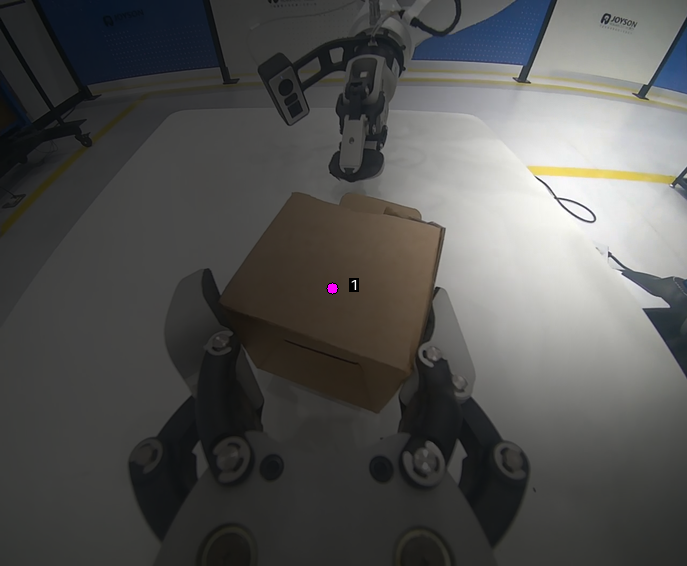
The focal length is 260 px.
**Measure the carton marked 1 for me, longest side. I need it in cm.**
11.0 cm

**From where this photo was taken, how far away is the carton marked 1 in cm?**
10.3 cm

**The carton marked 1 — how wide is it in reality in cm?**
7.8 cm

